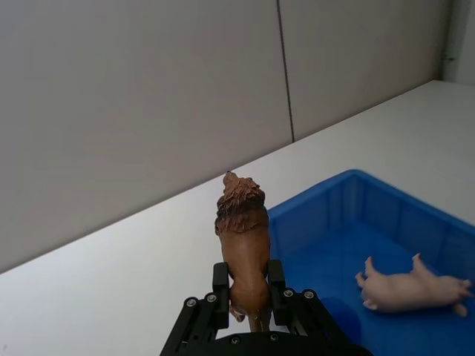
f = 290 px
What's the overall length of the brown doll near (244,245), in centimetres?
8.1 centimeters.

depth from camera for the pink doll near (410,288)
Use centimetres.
25.2 centimeters.

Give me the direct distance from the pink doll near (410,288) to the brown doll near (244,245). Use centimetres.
17.4 centimeters.

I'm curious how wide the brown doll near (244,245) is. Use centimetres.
2.9 centimeters.

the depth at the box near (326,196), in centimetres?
33.4 centimeters.

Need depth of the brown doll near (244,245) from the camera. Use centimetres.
17.5 centimeters.

